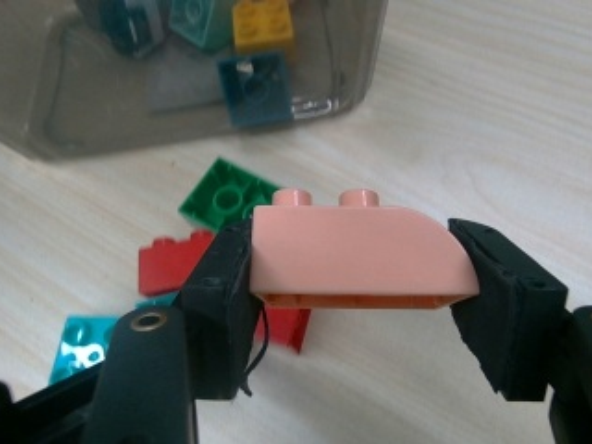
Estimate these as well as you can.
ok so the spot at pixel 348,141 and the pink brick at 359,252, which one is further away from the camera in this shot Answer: the spot at pixel 348,141
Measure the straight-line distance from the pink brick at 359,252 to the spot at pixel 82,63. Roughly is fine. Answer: roughly 20 cm
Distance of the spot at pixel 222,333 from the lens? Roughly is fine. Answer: roughly 7 cm
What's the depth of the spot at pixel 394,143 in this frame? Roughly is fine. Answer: roughly 21 cm
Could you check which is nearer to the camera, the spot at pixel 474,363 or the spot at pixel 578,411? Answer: the spot at pixel 578,411
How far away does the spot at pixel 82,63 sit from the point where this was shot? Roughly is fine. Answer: roughly 22 cm
